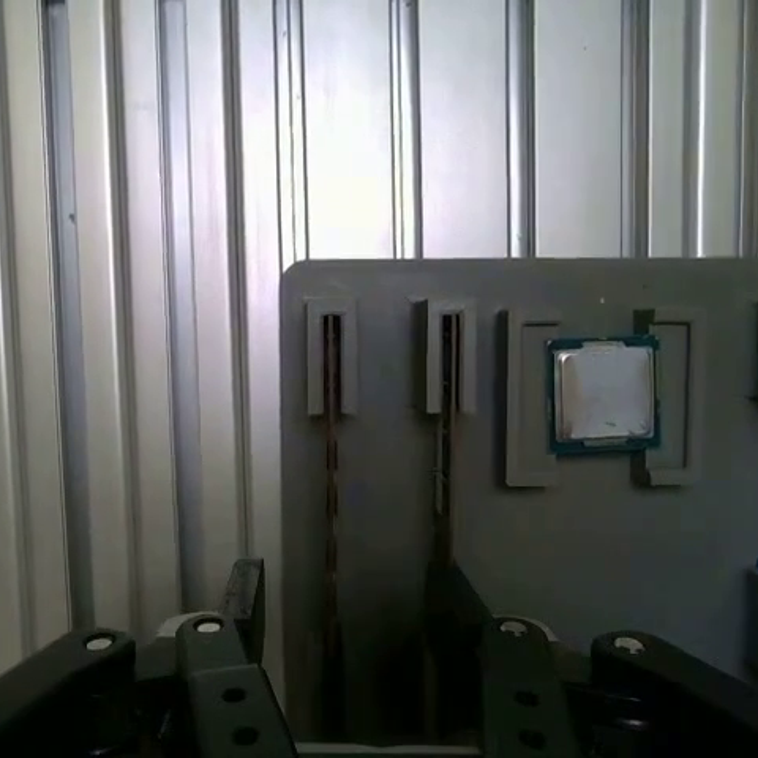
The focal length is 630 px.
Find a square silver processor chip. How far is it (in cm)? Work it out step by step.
Location: (605, 379)
Opposite edges: (553, 393), (654, 393)
Apparent span = 654 − 553 = 101 px
Physical span ≈ 3.3 cm
Depth = focal length × physical span ÷ apparent span = 630 × 3.3 ÷ 101 = 20.6 cm
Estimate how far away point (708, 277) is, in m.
0.206
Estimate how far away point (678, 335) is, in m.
0.198
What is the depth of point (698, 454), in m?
0.200
